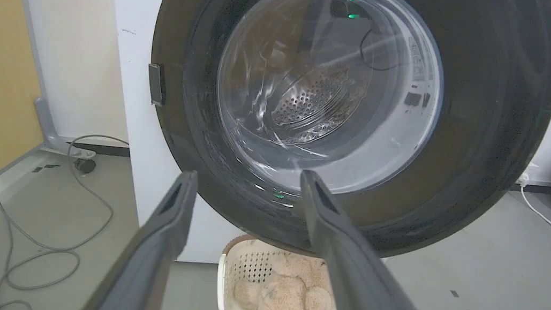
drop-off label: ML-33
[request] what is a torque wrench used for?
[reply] tightening bolts to a set torque
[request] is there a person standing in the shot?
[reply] no, there's nobody in view.
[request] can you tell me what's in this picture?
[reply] a gripper is in front of a white front-loading washing machine with a big round door, with a basket of pale, fluffy cloth on the floor below.
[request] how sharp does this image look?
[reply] a bit soft and hazy
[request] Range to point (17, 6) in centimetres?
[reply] approx. 73.6 centimeters
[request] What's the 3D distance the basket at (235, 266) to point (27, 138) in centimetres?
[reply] approx. 87.8 centimeters
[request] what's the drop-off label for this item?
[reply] the drop-off label is ML-33.
